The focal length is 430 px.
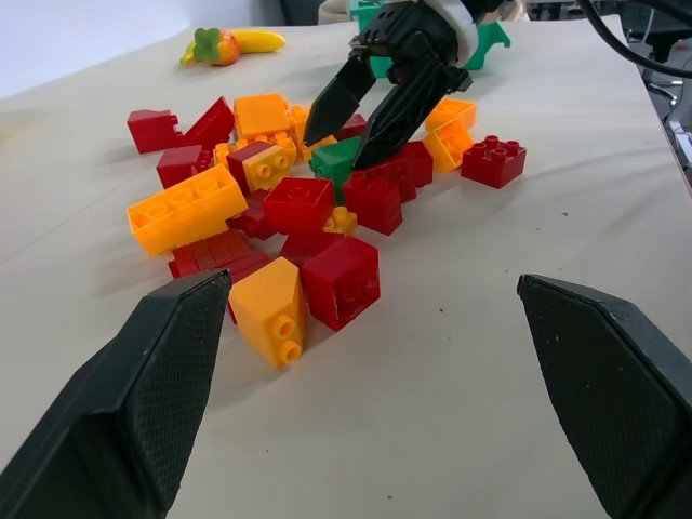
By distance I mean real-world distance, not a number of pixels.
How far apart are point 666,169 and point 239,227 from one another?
289 millimetres

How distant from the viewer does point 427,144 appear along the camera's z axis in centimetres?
29.6

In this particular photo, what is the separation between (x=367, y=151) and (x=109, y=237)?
18.3 cm

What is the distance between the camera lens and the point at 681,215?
244mm

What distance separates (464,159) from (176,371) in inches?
10.21

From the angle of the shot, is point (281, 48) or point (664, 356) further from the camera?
point (281, 48)

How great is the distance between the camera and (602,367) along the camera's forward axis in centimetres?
7.1

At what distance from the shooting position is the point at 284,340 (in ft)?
0.587

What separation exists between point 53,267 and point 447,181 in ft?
0.864

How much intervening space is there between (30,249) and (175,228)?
0.427 ft

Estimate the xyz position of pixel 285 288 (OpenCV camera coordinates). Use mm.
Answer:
(-25, 11, 178)

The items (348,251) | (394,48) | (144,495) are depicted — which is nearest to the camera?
(144,495)

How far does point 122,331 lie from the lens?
6.7 centimetres

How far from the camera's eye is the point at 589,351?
75 mm

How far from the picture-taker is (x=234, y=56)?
2.042 feet

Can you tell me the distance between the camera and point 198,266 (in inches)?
8.65

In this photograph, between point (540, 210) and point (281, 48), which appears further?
point (281, 48)

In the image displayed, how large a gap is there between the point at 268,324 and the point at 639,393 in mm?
129

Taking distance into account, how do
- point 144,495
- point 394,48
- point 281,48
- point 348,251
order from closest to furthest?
point 144,495 → point 348,251 → point 394,48 → point 281,48

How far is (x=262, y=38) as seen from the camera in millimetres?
643

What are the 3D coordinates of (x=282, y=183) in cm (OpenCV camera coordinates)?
(-3.6, -4.4, 24.3)

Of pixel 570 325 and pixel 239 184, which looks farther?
pixel 239 184

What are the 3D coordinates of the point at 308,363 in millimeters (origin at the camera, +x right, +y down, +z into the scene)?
(-16, 45, 187)
